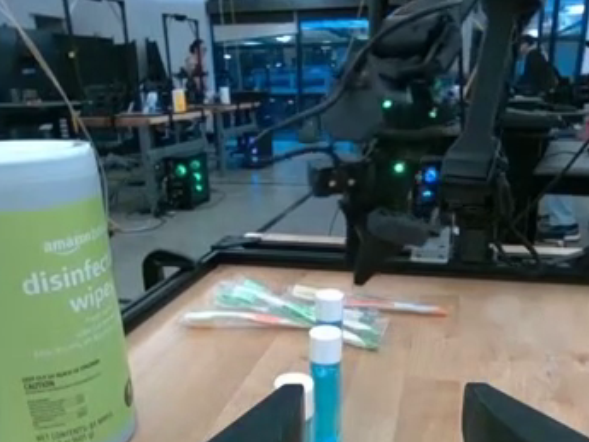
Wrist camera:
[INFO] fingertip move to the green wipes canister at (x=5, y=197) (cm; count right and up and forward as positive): -20, 1, 22
